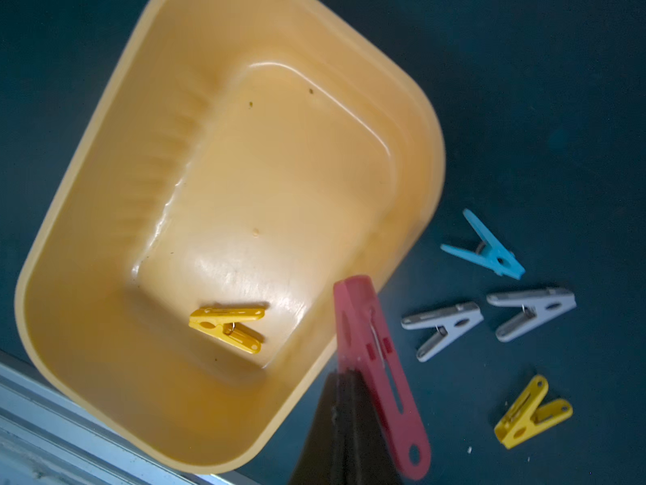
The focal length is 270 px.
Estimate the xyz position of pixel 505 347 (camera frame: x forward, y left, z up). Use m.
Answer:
(0.208, -0.143, -0.077)

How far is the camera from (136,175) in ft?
0.584

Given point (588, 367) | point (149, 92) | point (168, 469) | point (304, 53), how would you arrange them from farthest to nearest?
point (168, 469), point (588, 367), point (304, 53), point (149, 92)

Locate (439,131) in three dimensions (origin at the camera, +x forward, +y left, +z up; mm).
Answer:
(128, -56, 50)

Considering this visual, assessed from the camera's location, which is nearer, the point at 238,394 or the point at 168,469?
the point at 238,394

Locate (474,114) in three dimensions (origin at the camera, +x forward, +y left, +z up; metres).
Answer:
(0.188, -0.107, 0.085)

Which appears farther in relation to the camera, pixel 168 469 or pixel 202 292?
pixel 168 469

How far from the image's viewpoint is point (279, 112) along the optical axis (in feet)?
0.646

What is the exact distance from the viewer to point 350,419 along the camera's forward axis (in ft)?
0.229

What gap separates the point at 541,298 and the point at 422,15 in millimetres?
206

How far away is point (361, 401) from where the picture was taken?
77mm

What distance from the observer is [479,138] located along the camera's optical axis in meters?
0.190

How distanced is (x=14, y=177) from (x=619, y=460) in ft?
1.745

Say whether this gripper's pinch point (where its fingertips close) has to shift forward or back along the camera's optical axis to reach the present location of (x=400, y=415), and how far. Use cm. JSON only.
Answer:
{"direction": "back", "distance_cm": 2.1}

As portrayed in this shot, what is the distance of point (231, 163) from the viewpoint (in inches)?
8.06

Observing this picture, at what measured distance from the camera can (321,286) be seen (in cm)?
21.1

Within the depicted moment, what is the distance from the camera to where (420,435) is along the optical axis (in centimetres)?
7.2

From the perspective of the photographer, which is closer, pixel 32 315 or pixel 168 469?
pixel 32 315

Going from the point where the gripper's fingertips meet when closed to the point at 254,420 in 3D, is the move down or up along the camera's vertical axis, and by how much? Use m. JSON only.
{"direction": "down", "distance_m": 0.066}

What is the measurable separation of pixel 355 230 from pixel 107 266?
0.182 meters

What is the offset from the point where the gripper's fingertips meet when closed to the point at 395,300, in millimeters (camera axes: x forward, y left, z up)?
(116, -49, 8)

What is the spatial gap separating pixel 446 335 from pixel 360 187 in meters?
0.126

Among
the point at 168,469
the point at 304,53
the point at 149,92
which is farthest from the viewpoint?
the point at 168,469

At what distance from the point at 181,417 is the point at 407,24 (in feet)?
0.982

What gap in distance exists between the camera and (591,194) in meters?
0.188

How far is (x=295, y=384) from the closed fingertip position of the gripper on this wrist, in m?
0.083

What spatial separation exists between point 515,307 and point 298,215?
0.177m
